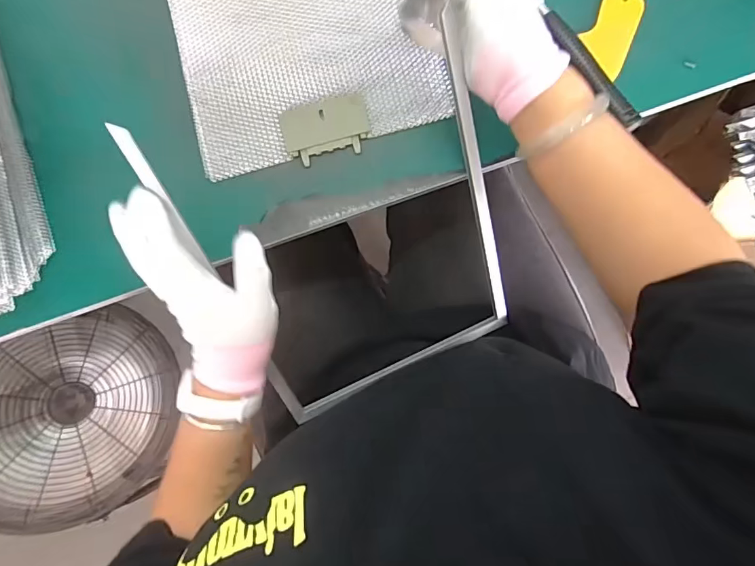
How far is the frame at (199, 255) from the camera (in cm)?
44.6
